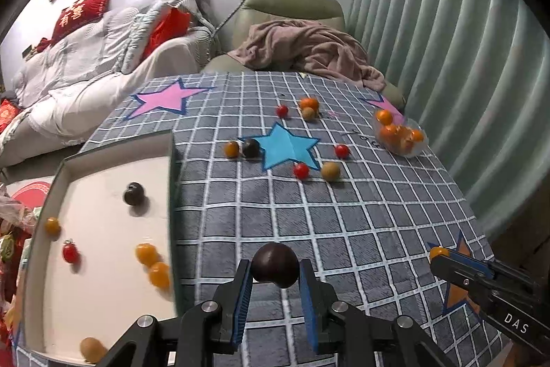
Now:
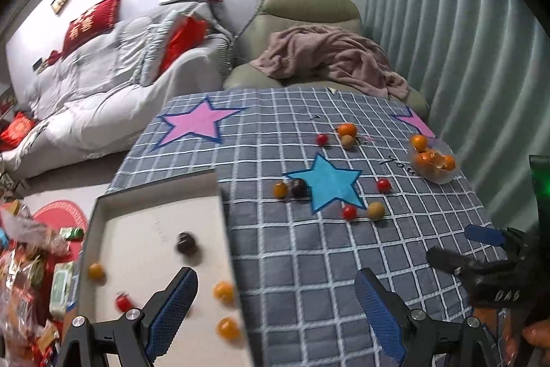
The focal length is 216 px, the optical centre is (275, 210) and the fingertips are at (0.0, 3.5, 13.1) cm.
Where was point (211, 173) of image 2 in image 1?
[166, 134]
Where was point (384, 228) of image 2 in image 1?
[340, 190]
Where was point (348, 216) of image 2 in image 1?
[300, 174]
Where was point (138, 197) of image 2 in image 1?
[99, 159]
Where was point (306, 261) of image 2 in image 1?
[250, 214]
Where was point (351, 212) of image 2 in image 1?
[303, 171]
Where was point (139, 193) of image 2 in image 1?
[99, 154]
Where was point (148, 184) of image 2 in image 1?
[107, 146]
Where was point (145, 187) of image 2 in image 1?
[104, 148]
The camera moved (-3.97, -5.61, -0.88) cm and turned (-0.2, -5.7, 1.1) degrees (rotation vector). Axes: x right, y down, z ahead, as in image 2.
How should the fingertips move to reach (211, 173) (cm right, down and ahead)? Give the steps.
In image 1: (166, 134)
Lens distortion: too large to triangulate
Depth: about 29.3 cm
Right of the camera: about -9.0 cm
Down from the camera: about -5.2 cm
Offset = (right, down, depth) - fingertips = (-9.0, -5.2, 29.3) - (0.0, 3.5, 13.1) = (-9.0, -8.7, 16.2) cm
Between the fingers? no
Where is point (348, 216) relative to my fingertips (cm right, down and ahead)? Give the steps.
In image 1: (300, 174)
Lens distortion: small
Corrected for the turn = (300, 174) rotated by (0.2, 5.7, -1.1) degrees = (321, 172)
Disparity in y = 172 - 216 = -44 px
Pixels from centre = 172 - 210 = -38 px
Depth = (focal length * move down - pixels from centre * move ahead) / disparity = (216 * (-5.61) - (-38) * (-0.88)) / (-44) = (-1211.76 - 33.44) / (-44) = -1245.2 / (-44) = 28.3 cm
Right of the camera: about 9.8 cm
Down from the camera: about 0.8 cm
Offset = (right, down, depth) - fingertips = (9.8, 0.8, 28.3) - (0.0, 3.5, 13.1) = (9.8, -2.7, 15.2) cm
Between the fingers? no
